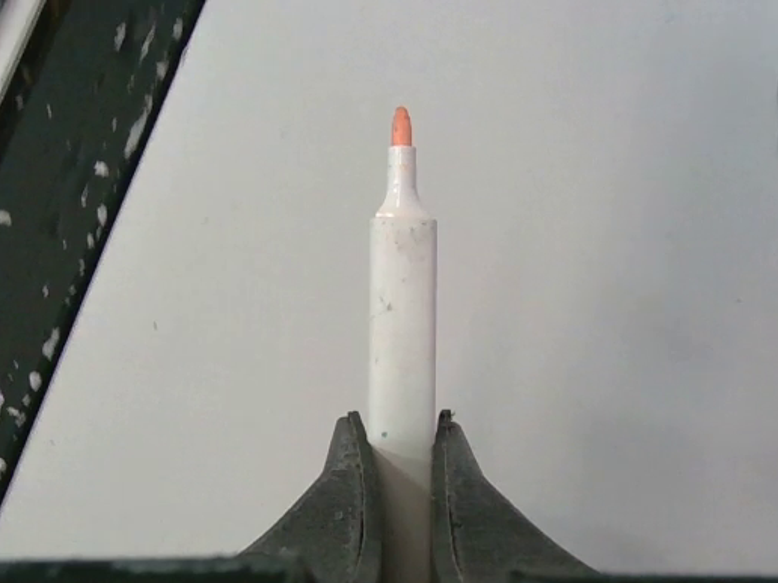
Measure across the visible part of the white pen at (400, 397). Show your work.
Actual size ≈ 1.2 cm
Endpoints: (369, 397), (435, 399)
Size in pixels = √((435 − 369)² + (399 − 397)²) = 66 px
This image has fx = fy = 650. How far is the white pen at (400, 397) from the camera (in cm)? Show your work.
Depth = focal length × actual size / size in pixels = 650 × 1.2 / 66 = 11.8 cm
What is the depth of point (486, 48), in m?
0.29
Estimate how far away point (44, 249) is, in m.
0.24
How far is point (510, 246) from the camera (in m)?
0.29
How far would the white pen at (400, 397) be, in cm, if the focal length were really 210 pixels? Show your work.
Depth = focal length × actual size / size in pixels = 210 × 1.2 / 66 = 3.8 cm
